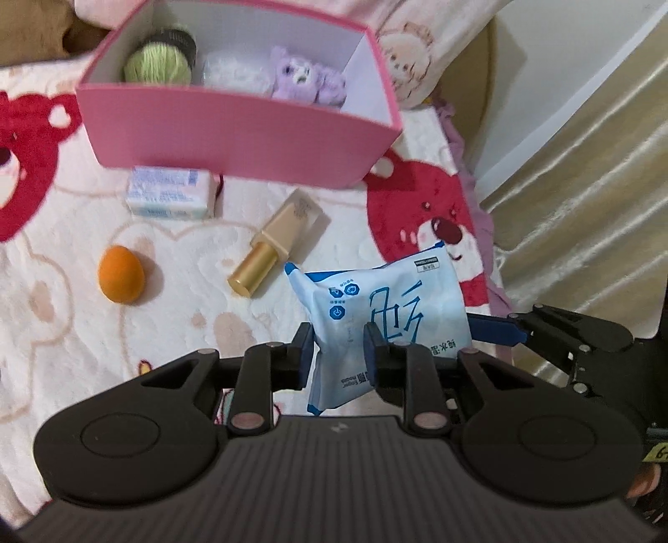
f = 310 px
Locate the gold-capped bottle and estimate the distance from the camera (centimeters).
column 276, row 242, 26 centimetres
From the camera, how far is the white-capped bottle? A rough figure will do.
Not visible
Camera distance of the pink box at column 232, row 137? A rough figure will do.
24 centimetres
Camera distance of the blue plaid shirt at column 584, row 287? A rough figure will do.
Not in frame
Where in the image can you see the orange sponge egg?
column 121, row 273
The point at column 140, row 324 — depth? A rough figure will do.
21 centimetres
